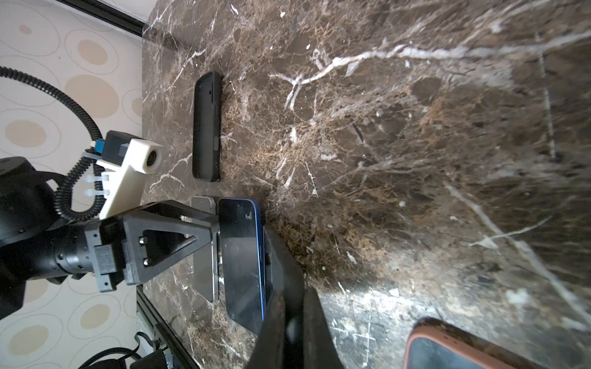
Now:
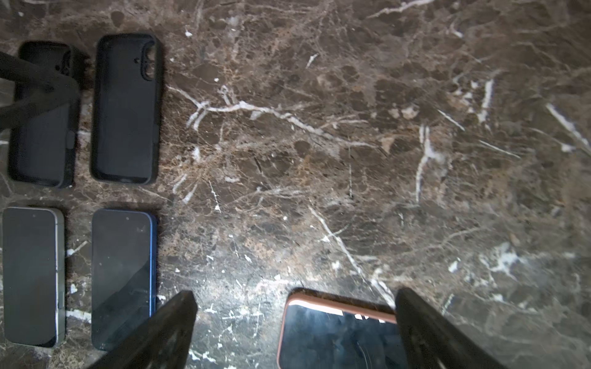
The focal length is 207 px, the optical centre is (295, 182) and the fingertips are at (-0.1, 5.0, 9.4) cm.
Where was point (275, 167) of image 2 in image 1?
[382, 130]
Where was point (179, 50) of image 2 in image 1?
[276, 35]
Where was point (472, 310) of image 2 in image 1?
out of view
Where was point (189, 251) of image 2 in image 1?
[291, 239]
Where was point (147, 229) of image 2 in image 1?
[253, 216]
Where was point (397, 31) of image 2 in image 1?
out of view
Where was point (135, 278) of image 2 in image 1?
[248, 261]
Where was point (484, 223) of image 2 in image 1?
out of view
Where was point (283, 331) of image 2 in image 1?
out of view
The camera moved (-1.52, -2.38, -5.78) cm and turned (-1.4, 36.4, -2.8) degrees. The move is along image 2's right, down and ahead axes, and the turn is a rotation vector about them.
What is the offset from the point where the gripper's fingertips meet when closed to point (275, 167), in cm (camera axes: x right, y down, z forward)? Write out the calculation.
Match in image 1: (382, 130)
Lens distortion: small
Without the rotation = (382, 130) rotated by (1.4, -36.4, 2.8) degrees = (248, 128)
Parallax in y = 128 - 167 = -39 px
Pixels from centre = 128 - 182 = -54 px
Depth = (focal length * move down - pixels from centre * move ahead) / parallax = (207 * (-2.38) - (-54) * (-5.78)) / (-39) = (-492.66 - 312.12) / (-39) = -804.78 / (-39) = 20.6 cm
Right of the camera = (x - centre x) * depth / focal length = (275 - 295) * 20.6 / 207 = -2.0 cm
Down from the camera = (y - centre y) * depth / focal length = (167 - 182) * 20.6 / 207 = -1.5 cm
From the fingertips = (right, down, depth) - fingertips = (-2.0, -1.5, 20.6) - (-0.1, 5.0, 9.4) = (-1.9, -6.5, 11.2) cm
Would closing now pinch that exact spot? no
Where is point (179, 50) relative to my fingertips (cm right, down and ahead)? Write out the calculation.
Match in image 1: (276, 35)
Lens distortion: small
Without the rotation = (276, 35) rotated by (1.4, -36.4, 2.8) degrees = (120, -27)
Parallax in y = -27 - 50 = -77 px
Pixels from centre = -27 - 182 = -209 px
Depth = (focal length * move down - pixels from centre * move ahead) / parallax = (207 * (-2.38) - (-209) * (-5.78)) / (-77) = (-492.66 - 1208.02) / (-77) = -1700.68 / (-77) = 22.1 cm
Right of the camera: about -12.4 cm
Down from the camera: about -13.3 cm
From the fingertips = (right, down, depth) - fingertips = (-12.4, -13.3, 22.1) - (-0.1, 5.0, 9.4) = (-12.3, -18.3, 12.7) cm
Would closing now pinch that exact spot? no
